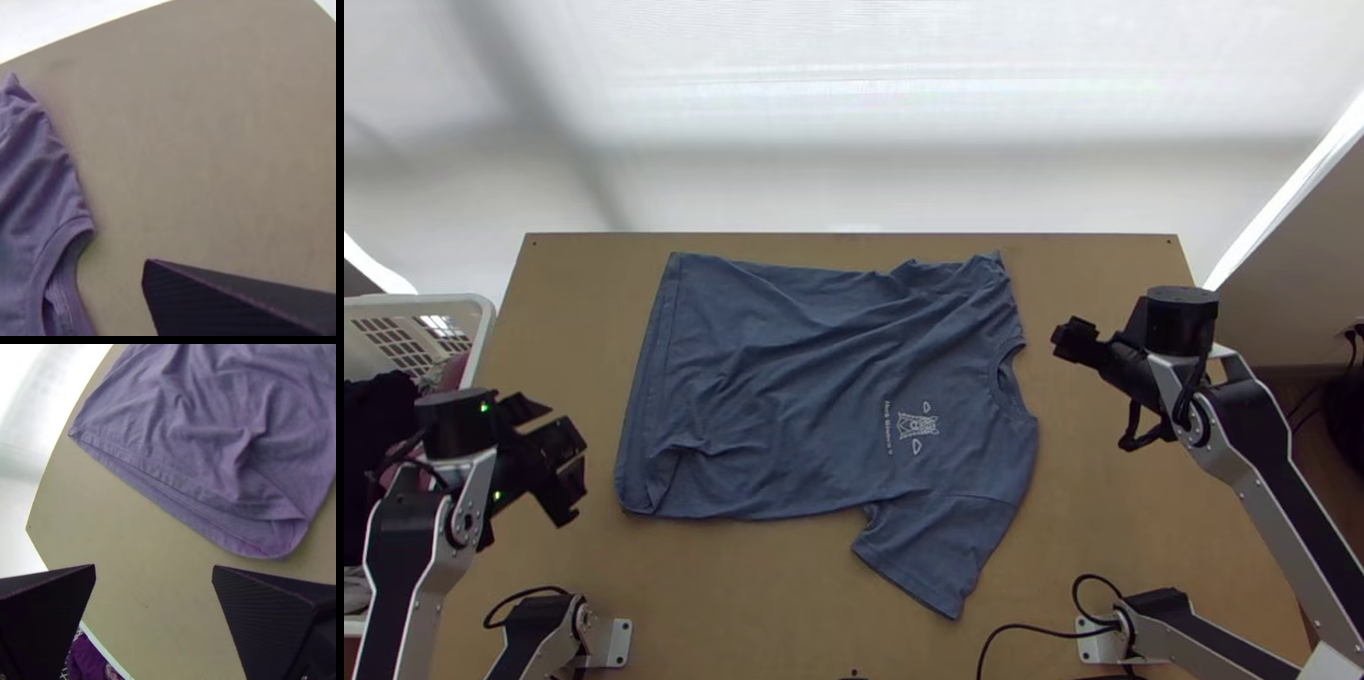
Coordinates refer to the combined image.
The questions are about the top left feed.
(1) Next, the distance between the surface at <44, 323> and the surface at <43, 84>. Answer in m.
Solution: 0.25 m.
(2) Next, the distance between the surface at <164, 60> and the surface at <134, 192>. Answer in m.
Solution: 0.15 m.
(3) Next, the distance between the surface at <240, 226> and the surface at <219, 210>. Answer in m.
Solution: 0.02 m.
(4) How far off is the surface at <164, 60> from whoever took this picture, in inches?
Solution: 16 in.
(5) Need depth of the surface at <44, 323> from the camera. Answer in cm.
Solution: 28 cm.
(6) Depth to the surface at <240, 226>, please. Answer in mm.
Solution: 312 mm.
